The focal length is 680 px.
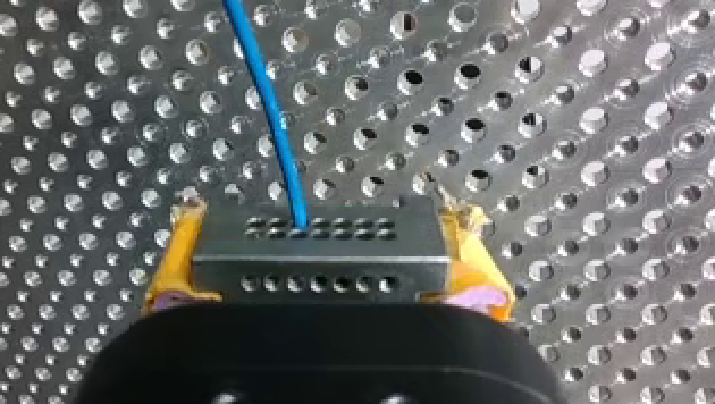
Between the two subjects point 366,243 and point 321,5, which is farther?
point 321,5

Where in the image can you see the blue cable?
(259, 80)

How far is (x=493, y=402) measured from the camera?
0.074 m

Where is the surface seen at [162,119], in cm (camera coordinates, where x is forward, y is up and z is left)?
(27.6, 3.4, 8.0)

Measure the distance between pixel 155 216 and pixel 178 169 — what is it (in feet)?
0.097

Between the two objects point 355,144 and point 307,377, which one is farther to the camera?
point 355,144

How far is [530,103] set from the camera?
0.239m

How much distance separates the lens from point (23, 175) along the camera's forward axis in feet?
1.004

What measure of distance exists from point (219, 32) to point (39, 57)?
8.2 cm

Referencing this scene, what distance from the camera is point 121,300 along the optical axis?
33.0cm

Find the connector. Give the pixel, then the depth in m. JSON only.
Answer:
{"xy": [316, 234], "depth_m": 0.115}

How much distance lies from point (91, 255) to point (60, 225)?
0.020 metres

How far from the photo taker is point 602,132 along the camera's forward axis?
0.239 meters

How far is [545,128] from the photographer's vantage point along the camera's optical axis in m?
0.242

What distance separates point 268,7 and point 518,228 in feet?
0.405

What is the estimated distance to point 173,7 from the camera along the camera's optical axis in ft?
0.830

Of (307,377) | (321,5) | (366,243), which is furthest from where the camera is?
(321,5)

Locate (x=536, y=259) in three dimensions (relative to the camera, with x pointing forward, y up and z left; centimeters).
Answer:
(26.7, -2.2, -6.9)

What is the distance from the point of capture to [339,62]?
248 millimetres
